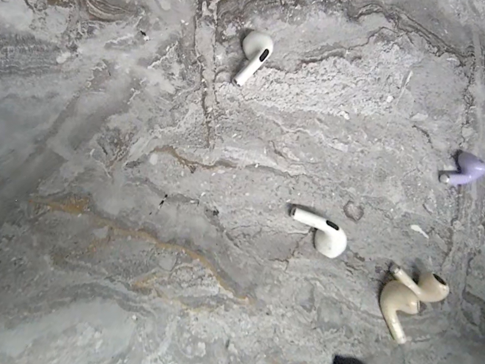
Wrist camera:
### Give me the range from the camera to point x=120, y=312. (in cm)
18.1 cm.

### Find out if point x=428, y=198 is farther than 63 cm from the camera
no

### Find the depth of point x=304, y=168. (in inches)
Somewhere near 9.7 in.

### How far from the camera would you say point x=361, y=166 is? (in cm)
About 26.9 cm.

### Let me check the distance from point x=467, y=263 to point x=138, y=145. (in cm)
Straight line: 22.6 cm.

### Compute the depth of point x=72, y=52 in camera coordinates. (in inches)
7.2 in or so.

